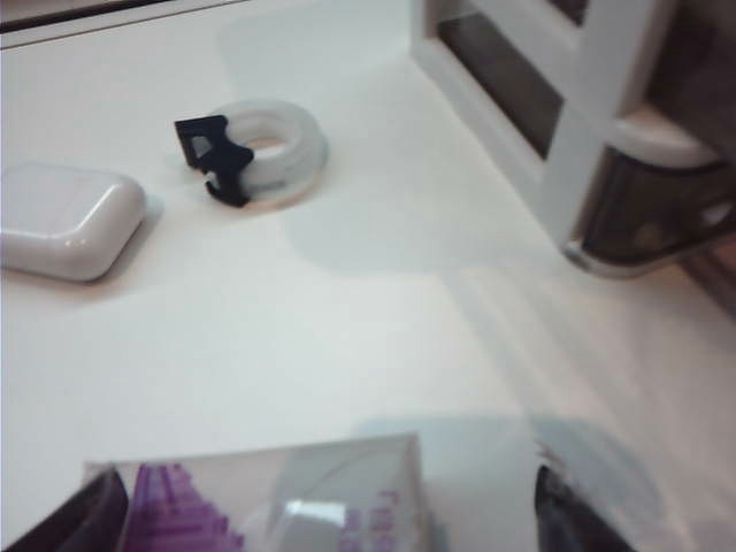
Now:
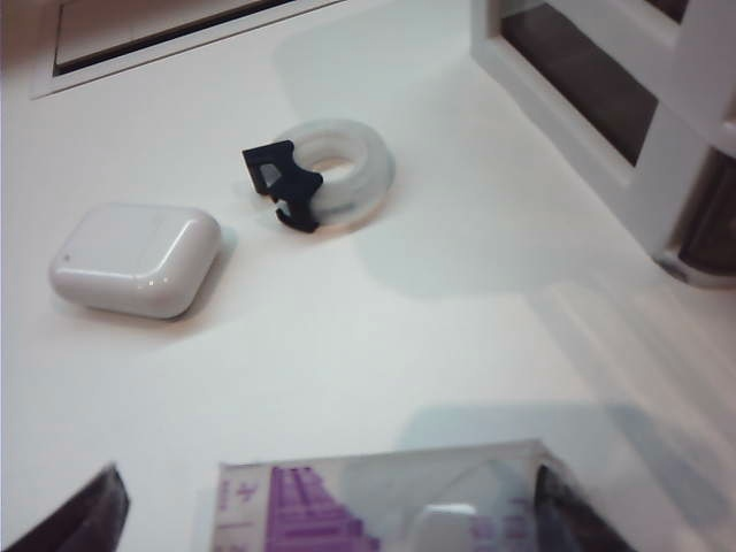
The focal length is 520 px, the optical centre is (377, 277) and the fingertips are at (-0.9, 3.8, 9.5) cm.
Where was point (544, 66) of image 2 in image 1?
[475, 68]
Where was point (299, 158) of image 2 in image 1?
[233, 133]
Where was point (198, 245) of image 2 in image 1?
[120, 210]
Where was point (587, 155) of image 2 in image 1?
[506, 152]
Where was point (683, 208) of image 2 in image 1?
[584, 201]
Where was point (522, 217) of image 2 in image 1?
[444, 206]
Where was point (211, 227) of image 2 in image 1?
[135, 193]
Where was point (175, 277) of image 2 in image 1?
[93, 240]
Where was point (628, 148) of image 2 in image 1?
[540, 146]
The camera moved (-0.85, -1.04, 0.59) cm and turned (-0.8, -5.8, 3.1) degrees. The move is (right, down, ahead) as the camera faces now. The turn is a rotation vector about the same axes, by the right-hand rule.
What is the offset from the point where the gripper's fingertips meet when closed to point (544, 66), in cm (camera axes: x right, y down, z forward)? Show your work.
In image 1: (475, 68)
Lens distortion: small
With the camera's turn undone = (475, 68) rotated by (0.8, 5.8, -3.1) degrees = (519, 48)
Disparity in x = 519 - 544 = -25 px
Pixels from centre = 519 - 377 = 142 px
Depth = (focal length × move right - pixels from centre × move ahead) / disparity = (520 × (-0.85) - 142 × 0.59) / (-25) = (-442 - 83.78) / (-25) = -525.78 / (-25) = 21.0 cm
Right of the camera = (x - centre x) × depth / focal length = (544 - 377) × 21.0 / 520 = 6.7 cm
Down from the camera = (y - centre y) × depth / focal length = (66 - 277) × 21.0 / 520 = -8.5 cm
From the fingertips = (right, down, depth) - fingertips = (6.7, -8.5, 21.0) - (-0.9, 3.8, 9.5) = (7.6, -12.3, 11.5) cm
Between the fingers? no
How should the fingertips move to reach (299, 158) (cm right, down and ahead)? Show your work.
In image 1: (233, 133)
Lens distortion: small
With the camera's turn undone = (233, 133) rotated by (0.8, 5.8, -3.1) degrees = (280, 135)
Disparity in y = 135 - 158 = -23 px
Pixels from centre = 135 - 277 = -142 px
Depth = (focal length × move down - pixels from centre × move ahead) / disparity = (520 × (-1.04) - (-142) × 0.59) / (-23) = (-540.8 - (-83.78)) / (-23) = -457.02 / (-23) = 19.9 cm
Right of the camera = (x - centre x) × depth / focal length = (299 - 377) × 19.9 / 520 = -3.0 cm
Down from the camera = (y - centre y) × depth / focal length = (158 - 277) × 19.9 / 520 = -4.6 cm
From the fingertips = (right, down, depth) - fingertips = (-3.0, -4.6, 19.9) - (-0.9, 3.8, 9.5) = (-2.1, -8.4, 10.4) cm
Between the fingers? no
